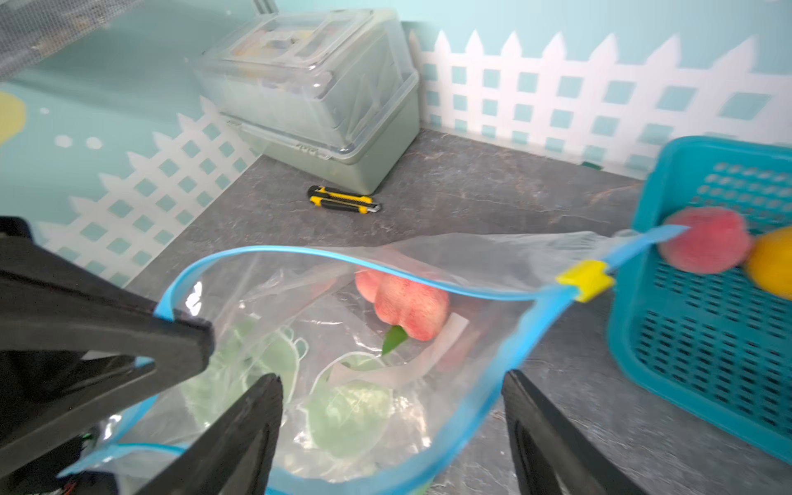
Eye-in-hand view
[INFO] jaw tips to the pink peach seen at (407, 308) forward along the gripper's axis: 0.194 m
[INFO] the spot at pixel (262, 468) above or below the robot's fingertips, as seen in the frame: below
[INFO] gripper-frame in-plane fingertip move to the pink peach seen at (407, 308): right: 0.018 m and down: 0.123 m
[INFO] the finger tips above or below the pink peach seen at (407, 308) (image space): below
